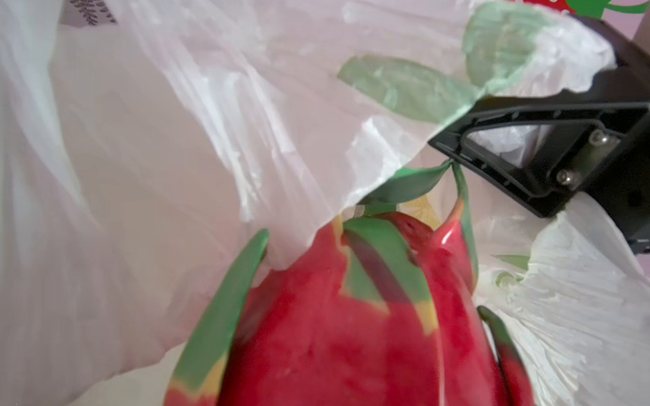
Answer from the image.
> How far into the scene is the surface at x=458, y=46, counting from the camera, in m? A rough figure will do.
It's about 0.09 m away.
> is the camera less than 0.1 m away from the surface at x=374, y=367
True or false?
true
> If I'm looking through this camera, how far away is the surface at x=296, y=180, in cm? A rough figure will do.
I'd say 7 cm.
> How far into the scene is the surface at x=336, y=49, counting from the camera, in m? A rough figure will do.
The depth is 0.08 m.
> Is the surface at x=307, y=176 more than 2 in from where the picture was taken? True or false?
true
